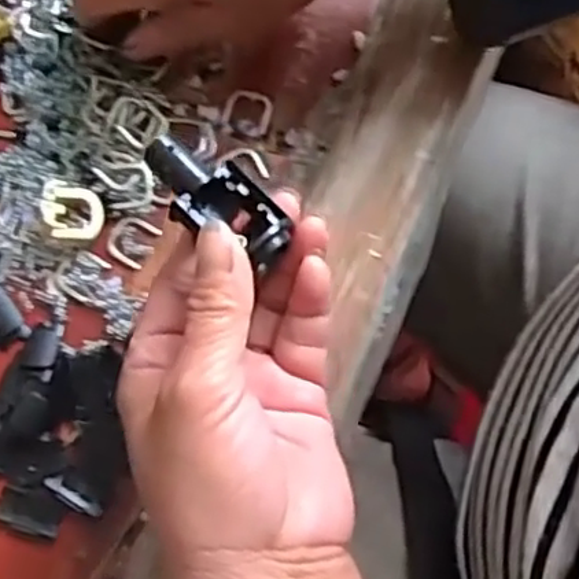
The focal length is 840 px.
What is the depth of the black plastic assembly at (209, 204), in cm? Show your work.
Edges: (144, 152), (287, 249)
True size: about 5.5 cm
Apparent size = sqrt((287 - 144)^2 + (249 - 152)^2) = 173 px
Depth = focal length * true size / apparent size = 840 * 5.5 / 173 = 26.7 cm
